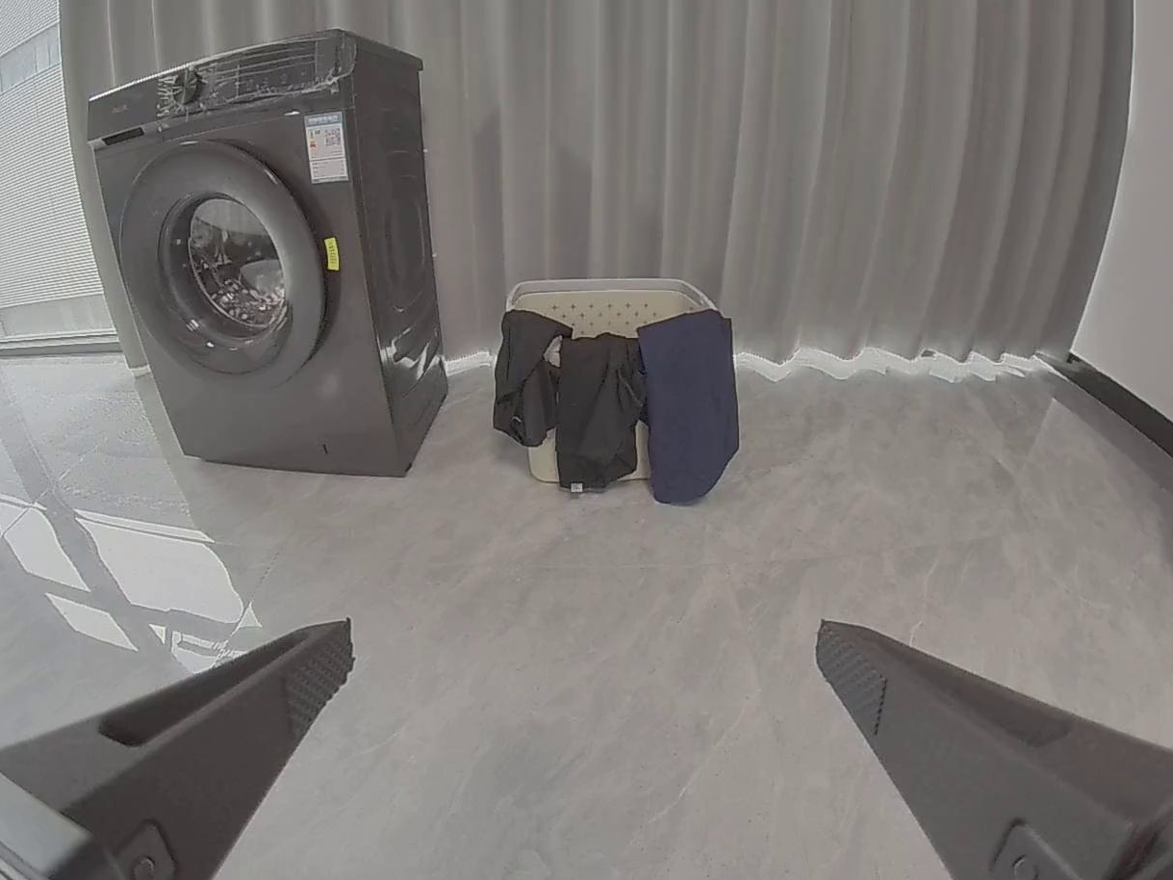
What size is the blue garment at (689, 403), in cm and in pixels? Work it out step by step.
Real size ~ 33.6 cm
Edge pixels: (683, 314), (697, 499)
Apparent size = sqrt((697 - 683)**2 + (499 - 314)**2) = 186 px
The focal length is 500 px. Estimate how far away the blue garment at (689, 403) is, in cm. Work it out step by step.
Depth = focal length * real size / apparent size = 500 * 33.6 / 186 = 90.3 cm
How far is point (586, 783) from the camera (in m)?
0.50
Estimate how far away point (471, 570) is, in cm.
80.5
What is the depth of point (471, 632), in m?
0.69
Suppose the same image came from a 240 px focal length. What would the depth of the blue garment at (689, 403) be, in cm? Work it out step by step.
Depth = focal length * real size / apparent size = 240 * 33.6 / 186 = 43.4 cm
